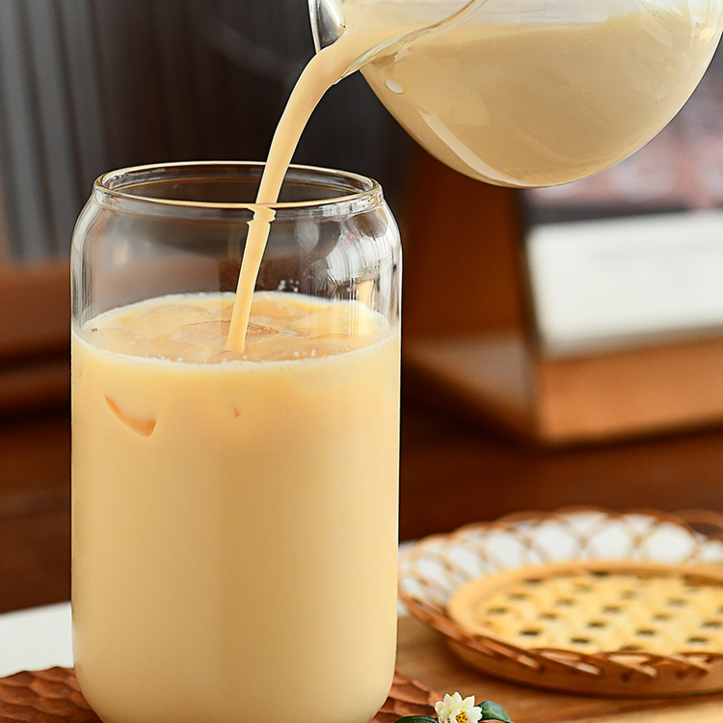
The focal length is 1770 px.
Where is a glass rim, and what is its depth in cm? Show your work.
Position in the image: (217, 170)
Endpoints: (93, 187), (382, 193)
Span in pixels = sqrt((382 - 93)^2 + (193 - 187)^2) = 289 px
True span ≈ 6.2 cm
Distance from the camera = focal length * true span / span in pixels = 1770 * 6.2 / 289 = 38.0 cm
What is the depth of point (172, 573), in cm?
36.2
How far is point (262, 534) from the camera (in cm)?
36.0
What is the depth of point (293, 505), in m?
0.361
